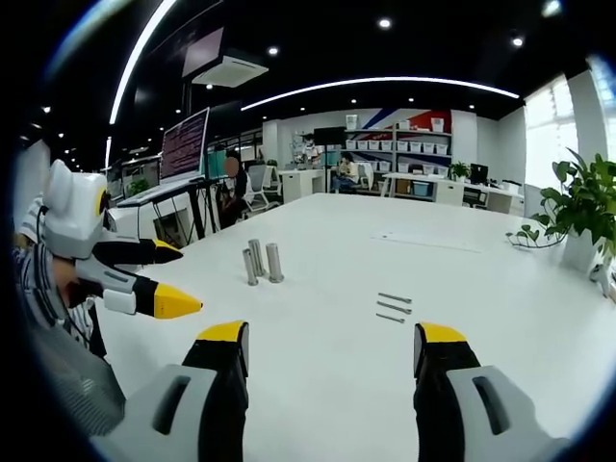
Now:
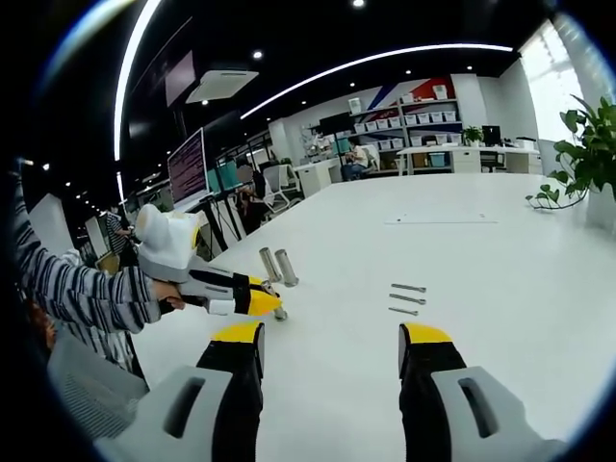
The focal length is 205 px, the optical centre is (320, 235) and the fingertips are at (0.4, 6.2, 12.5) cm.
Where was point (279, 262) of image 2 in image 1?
[268, 256]
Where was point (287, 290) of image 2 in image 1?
[271, 285]
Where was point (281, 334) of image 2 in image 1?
[265, 330]
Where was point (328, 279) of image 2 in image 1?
[315, 281]
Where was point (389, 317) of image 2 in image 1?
[376, 323]
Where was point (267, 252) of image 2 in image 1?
[256, 244]
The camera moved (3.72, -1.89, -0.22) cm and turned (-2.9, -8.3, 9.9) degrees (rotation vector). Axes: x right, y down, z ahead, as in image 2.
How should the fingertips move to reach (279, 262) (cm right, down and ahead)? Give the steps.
Same point in image 1: (268, 256)
Lens distortion: small
Corrected for the turn = (268, 256) rotated by (2.9, 8.3, -9.9) degrees = (302, 251)
Parallax in x = 302 - 279 = 23 px
Pixels from centre = 302 - 320 = -18 px
Depth = (focal length × move right - pixels from centre × move ahead) / parallax = (205 × 3.72 - (-18) × (-0.22)) / 23 = (762.6 - 3.96) / 23 = 758.64 / 23 = 33.0 cm
Right of the camera = (x - centre x) × depth / focal length = (279 - 320) × 33.0 / 205 = -6.6 cm
Down from the camera = (y - centre y) × depth / focal length = (262 - 235) × 33.0 / 205 = 4.3 cm
From the fingertips = (right, down, depth) - fingertips = (-6.6, 4.3, 33.0) - (0.4, 6.2, 12.5) = (-7.0, -1.9, 20.5) cm
Between the fingers? no
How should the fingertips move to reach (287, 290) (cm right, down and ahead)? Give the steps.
Same point in image 1: (271, 285)
Lens distortion: small
Corrected for the turn = (271, 285) rotated by (2.9, 8.3, -9.9) degrees = (310, 278)
Parallax in x = 310 - 287 = 23 px
Pixels from centre = 310 - 320 = -10 px
Depth = (focal length × move right - pixels from centre × move ahead) / parallax = (205 × 3.72 - (-10) × (-0.22)) / 23 = (762.6 - 2.2) / 23 = 760.4 / 23 = 33.1 cm
Right of the camera ≈ -5.5 cm
Down from the camera ≈ 9.2 cm
From the fingertips = (right, down, depth) - fingertips = (-5.5, 9.2, 33.1) - (0.4, 6.2, 12.5) = (-5.9, 3.0, 20.6) cm
Between the fingers? no
